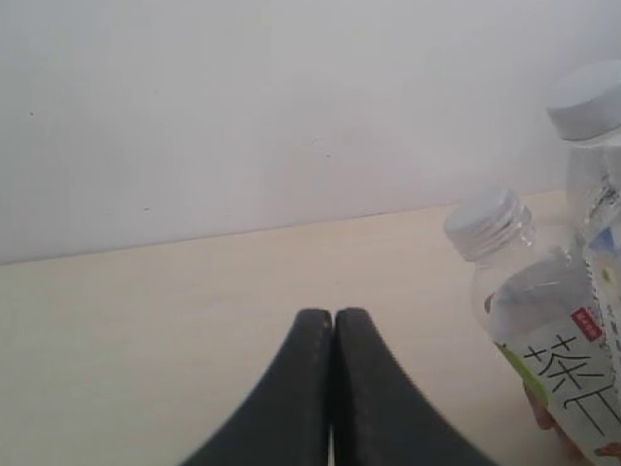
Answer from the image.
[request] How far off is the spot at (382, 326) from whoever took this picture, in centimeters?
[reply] 53.3 cm from the camera.
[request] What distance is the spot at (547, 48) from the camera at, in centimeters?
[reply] The depth is 66.0 cm.
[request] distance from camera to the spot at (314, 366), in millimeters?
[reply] I'd say 94 mm.
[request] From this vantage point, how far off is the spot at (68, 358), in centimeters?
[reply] It's roughly 53.9 cm from the lens.
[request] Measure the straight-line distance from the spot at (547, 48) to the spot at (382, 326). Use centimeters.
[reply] Looks like 36.8 cm.
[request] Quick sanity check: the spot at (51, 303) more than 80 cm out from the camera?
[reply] no
